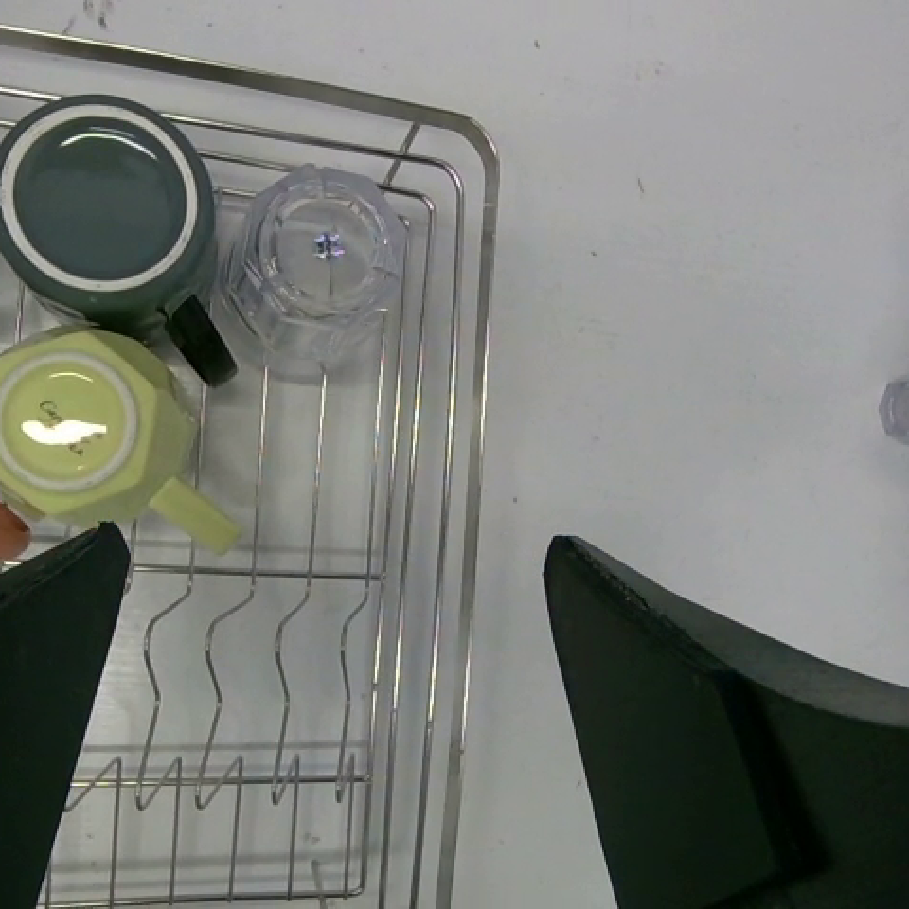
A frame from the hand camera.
1. Sideways bump of the black mug near (97,188) with the gripper: leading edge is left or right, camera view?
left
2. Suppose the image were accidentally flipped left-to-right. On which side of centre would the dish rack near (271,758) then be, right or left?
right
3. A stop to keep the pale yellow-green cup near (86,430) from being shoved away by the gripper should go on which side of the pale yellow-green cup near (86,430), left or right, in the camera's view?
left
4. From which side should air be blown at the pale yellow-green cup near (86,430) to move it toward the photo's middle, right or left?
left
